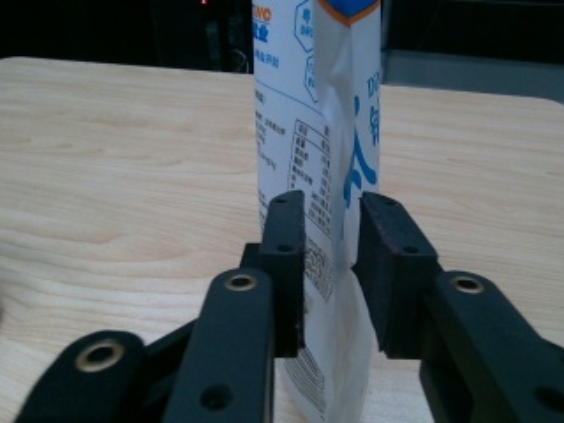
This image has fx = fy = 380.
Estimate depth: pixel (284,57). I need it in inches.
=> 4.1 in
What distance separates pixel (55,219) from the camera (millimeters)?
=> 274 mm
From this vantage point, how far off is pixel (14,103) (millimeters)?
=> 466 mm
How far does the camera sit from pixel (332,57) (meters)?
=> 0.093 m
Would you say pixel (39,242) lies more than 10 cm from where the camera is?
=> Yes
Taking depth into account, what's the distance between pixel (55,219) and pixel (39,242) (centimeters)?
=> 2.4 cm
